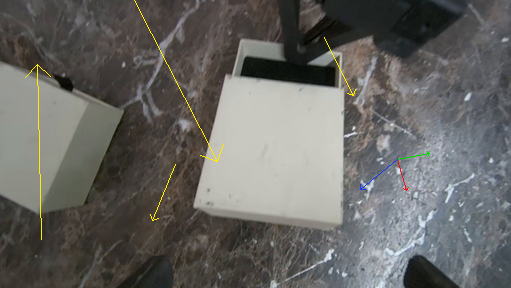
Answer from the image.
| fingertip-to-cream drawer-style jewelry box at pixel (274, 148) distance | 0.060 m |
